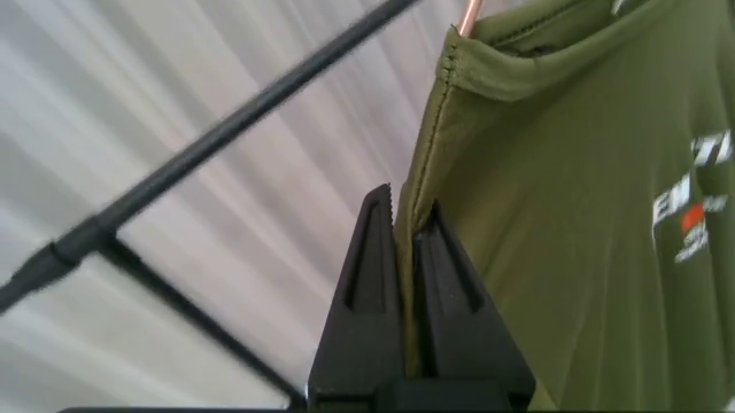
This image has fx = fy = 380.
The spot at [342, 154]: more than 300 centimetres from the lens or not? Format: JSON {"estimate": false}
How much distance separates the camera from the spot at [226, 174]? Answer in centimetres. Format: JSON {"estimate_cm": 108.7}
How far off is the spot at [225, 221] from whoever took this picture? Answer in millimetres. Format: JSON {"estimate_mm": 1128}
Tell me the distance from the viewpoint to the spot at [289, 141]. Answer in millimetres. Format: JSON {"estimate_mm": 1158}
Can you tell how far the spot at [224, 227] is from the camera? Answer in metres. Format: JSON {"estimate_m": 1.130}
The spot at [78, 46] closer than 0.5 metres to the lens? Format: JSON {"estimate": false}
